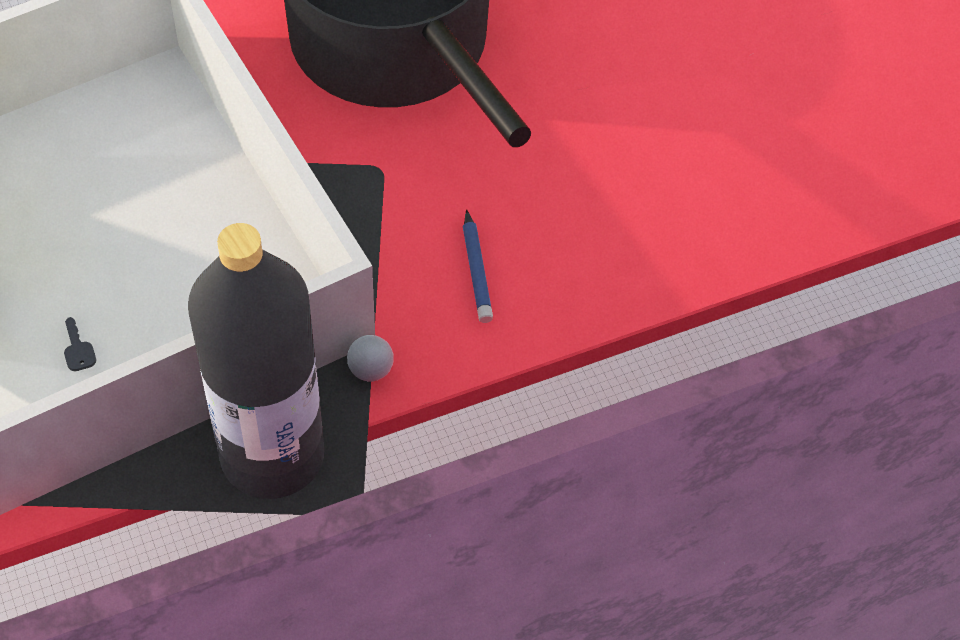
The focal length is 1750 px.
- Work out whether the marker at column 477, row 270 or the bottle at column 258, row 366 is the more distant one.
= marker
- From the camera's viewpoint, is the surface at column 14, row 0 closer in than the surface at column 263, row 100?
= Nope.
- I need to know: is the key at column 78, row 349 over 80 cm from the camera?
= Yep.
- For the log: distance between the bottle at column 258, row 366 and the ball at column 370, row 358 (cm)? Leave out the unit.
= 22
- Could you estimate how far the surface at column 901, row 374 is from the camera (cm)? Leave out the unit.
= 120
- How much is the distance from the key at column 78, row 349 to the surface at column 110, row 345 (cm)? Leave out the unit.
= 3
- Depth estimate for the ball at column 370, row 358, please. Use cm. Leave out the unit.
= 148
